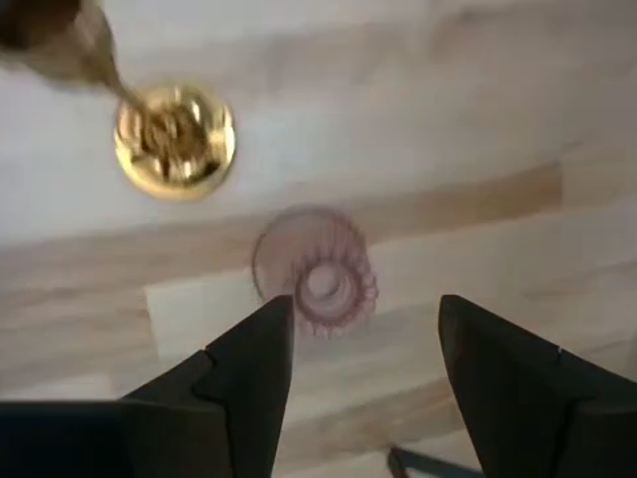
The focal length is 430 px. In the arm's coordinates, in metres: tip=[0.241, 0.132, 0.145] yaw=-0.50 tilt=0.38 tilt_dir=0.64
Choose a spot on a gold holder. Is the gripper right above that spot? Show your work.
Gold holder: at (193, 145)
Where the gripper would land: (306, 275)
Error right in the image ≈ -0.063 m
Error up in the image ≈ 0.072 m
Image right, in the arm's axes = (cos(yaw), sin(yaw)) = (cos(-0.50), sin(-0.50)) = (0.878, -0.479)
Image up, in the arm's axes = (-sin(yaw), cos(yaw)) = (0.479, 0.878)
Move = error right × image right + error up × image up = -0.063 × (0.878, -0.479) + 0.072 × (0.479, 0.878) = (-0.021, 0.093) m
New position = tip + move = (0.241, 0.132) + (-0.021, 0.093) = (0.220, 0.225) m
Length of the move = √((-0.021)² + 0.093²) = 0.095 m
Lined up (within 0.02 m)? 0.095 ≥ 0.02, so no
